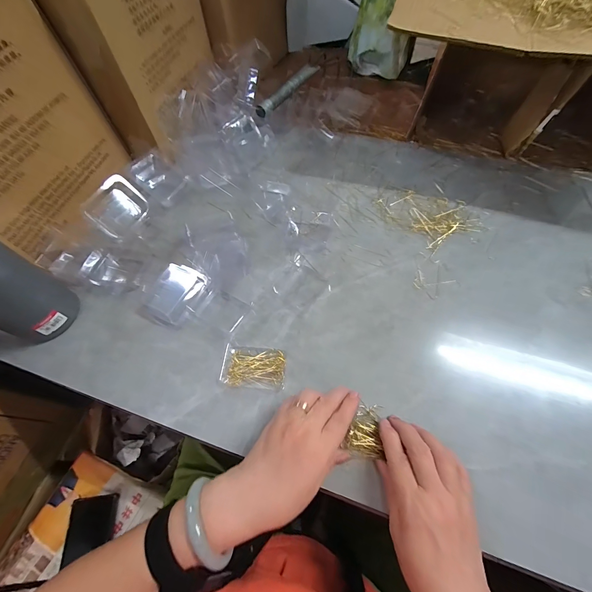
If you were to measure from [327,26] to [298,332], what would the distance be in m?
0.89

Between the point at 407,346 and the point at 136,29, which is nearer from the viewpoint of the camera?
the point at 407,346

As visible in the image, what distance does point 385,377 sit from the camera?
35.1 cm

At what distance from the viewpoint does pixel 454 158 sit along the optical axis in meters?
0.54

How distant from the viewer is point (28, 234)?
1.343 feet

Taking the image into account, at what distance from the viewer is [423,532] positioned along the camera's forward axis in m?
0.24

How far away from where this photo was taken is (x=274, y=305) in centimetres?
40.6

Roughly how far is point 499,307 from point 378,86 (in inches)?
24.64

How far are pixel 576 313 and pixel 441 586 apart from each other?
0.36 m

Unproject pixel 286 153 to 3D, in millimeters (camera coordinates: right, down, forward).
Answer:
(-18, -272, 553)

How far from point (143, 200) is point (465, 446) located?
0.59 meters

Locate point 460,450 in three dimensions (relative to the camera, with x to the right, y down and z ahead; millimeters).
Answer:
(181, 169, 317)

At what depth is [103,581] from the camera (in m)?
0.23

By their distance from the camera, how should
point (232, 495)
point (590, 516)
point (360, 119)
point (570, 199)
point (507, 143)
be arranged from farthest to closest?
point (360, 119) > point (507, 143) > point (570, 199) > point (590, 516) > point (232, 495)

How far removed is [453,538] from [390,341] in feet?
0.63

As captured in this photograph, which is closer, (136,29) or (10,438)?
(136,29)

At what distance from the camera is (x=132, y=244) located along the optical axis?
0.49m

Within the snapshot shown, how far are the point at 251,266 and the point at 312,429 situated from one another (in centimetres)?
24.9

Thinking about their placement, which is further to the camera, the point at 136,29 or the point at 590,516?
the point at 136,29

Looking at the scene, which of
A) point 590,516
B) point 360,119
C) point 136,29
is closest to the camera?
point 590,516

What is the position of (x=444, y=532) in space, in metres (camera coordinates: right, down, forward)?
(0.123, 0.196, 0.239)

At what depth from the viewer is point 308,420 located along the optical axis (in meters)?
0.28

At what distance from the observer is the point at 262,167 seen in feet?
1.81
